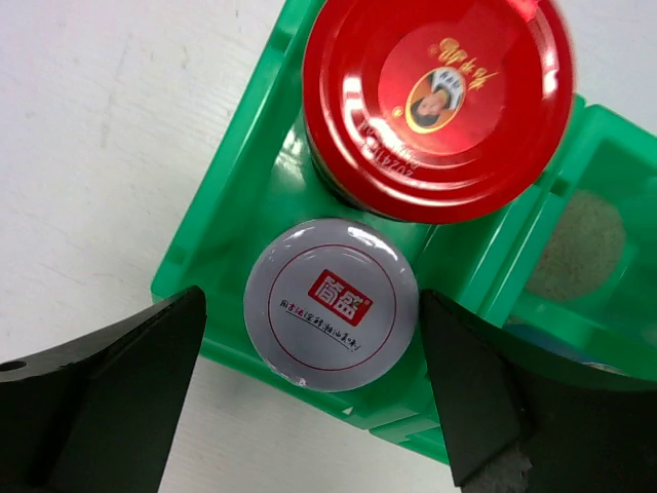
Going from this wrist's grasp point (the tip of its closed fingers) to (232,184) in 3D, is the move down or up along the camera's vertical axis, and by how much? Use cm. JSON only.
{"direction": "up", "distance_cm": 4.4}

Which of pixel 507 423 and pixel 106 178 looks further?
pixel 106 178

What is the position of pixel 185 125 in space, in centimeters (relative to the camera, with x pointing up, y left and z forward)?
(7.1, 8.0, 22.3)

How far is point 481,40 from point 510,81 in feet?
0.039

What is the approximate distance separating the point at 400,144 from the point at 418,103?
0.034ft

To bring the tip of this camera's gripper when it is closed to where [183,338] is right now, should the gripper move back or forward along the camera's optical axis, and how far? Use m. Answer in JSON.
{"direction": "back", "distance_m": 0.021}

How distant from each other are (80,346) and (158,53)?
0.613 feet

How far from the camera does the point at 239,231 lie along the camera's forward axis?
0.210 metres

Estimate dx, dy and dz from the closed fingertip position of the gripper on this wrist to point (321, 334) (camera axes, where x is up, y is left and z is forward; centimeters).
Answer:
(-1.2, -0.4, -0.7)

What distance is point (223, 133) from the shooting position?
0.224 metres

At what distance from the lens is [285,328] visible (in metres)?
0.142

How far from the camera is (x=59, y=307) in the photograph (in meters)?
0.231

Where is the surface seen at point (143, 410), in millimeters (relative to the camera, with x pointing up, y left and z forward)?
(-40, 47, 102)

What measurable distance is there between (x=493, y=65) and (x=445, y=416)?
97 mm

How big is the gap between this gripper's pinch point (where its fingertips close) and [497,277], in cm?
7.5

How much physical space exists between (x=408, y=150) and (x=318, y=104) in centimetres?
2.4

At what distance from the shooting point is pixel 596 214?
200 millimetres

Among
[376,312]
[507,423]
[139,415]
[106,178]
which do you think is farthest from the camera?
[106,178]

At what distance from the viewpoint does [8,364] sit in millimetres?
80

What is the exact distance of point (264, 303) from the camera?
0.141m

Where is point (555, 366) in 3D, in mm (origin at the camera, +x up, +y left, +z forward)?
(-22, -45, 78)

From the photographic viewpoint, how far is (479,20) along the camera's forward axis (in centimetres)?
9.3

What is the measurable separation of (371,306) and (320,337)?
2.1cm

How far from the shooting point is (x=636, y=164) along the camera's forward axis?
159 millimetres

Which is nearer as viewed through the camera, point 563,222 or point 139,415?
point 139,415

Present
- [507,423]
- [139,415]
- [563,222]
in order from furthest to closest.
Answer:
[563,222]
[139,415]
[507,423]
